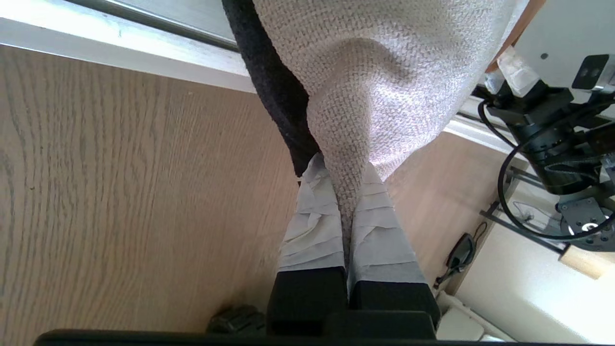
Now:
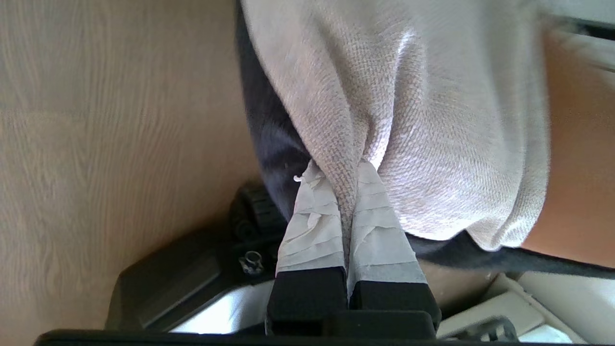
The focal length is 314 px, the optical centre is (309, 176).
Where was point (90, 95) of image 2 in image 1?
[2, 261]
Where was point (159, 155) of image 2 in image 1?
[117, 307]
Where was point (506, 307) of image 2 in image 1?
[453, 326]
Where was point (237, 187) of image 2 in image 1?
[218, 308]
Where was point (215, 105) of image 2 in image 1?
[194, 224]
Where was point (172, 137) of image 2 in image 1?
[135, 278]
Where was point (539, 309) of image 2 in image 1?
[479, 321]
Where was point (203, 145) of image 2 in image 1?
[177, 275]
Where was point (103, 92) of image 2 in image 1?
[26, 250]
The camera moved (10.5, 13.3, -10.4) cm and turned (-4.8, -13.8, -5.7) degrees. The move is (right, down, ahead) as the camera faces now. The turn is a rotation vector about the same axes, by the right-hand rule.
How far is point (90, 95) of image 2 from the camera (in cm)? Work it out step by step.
Match in image 1: (2, 261)
Lens distortion: small
Without the rotation = (2, 261) rotated by (4.8, 13.8, 5.7) degrees = (122, 200)
Disparity in y = 200 - 95 = 105 px
Pixels from centre = 200 - 176 = 24 px
Depth = (focal length * move down - pixels from centre * move ahead) / disparity = (314 * 13.3 - 24 * (-10.4)) / 105 = (4176.2 - (-249.6)) / 105 = 4425.8 / 105 = 42.2 cm
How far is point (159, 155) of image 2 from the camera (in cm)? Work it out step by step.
Match in image 1: (117, 307)
Lens distortion: small
Without the rotation = (117, 307) rotated by (4.8, 13.8, 5.7) degrees = (204, 252)
Disparity in y = 252 - 155 = 97 px
Pixels from centre = 252 - 176 = 76 px
Depth = (focal length * move down - pixels from centre * move ahead) / disparity = (314 * 13.3 - 76 * (-10.4)) / 97 = (4176.2 - (-790.4)) / 97 = 4966.6 / 97 = 51.2 cm
